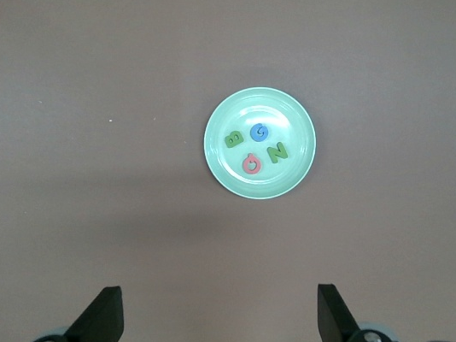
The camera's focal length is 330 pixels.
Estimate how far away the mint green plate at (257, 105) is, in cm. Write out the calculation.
True size ≈ 19.8 cm
Edges: (203, 143), (315, 143)
Apparent size = 315 - 203 = 112 px
Distance = focal length * true size / apparent size = 330 * 19.8 / 112 = 58.3 cm
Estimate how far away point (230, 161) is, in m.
0.608
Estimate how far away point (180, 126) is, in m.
0.607
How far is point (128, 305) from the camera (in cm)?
65.2
